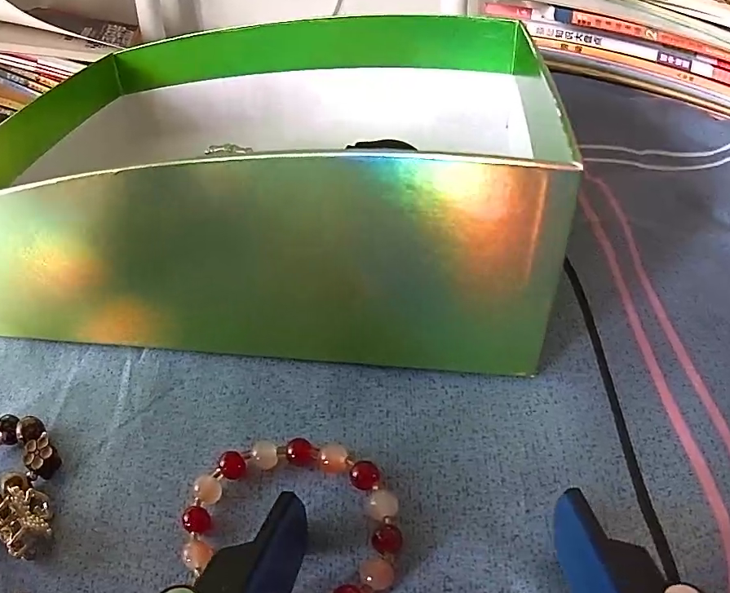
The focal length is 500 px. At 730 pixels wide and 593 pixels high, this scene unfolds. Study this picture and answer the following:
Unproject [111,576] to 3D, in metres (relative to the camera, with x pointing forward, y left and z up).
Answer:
(0.111, 0.074, -0.073)

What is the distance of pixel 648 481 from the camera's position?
0.386 ft

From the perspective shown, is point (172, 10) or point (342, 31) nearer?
point (342, 31)

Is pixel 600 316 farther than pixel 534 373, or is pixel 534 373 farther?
pixel 600 316

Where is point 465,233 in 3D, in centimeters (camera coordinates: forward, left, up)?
(11.8, -2.4, 1.5)

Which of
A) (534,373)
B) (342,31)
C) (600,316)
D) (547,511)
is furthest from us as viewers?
(342,31)

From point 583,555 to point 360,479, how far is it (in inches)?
2.43

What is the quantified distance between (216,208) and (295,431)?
0.068m

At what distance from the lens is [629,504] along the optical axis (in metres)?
0.114

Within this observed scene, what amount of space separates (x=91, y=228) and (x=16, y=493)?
0.082m

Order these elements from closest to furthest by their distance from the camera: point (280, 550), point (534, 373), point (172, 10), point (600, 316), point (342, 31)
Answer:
point (280, 550) → point (534, 373) → point (600, 316) → point (342, 31) → point (172, 10)

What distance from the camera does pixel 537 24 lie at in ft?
1.183

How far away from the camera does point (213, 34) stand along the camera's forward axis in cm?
28.0

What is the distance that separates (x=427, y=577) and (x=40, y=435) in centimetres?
13.6

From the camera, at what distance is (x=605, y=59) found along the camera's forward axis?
0.345 meters

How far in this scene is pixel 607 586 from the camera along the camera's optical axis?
69 mm

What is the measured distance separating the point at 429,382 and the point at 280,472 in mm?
53

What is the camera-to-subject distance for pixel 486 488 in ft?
0.407

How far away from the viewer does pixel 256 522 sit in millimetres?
123

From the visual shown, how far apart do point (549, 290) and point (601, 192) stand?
0.136 metres

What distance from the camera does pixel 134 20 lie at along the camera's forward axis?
54.7cm

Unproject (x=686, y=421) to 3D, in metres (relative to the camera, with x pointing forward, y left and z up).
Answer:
(0.131, -0.100, -0.037)

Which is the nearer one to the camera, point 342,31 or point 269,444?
point 269,444
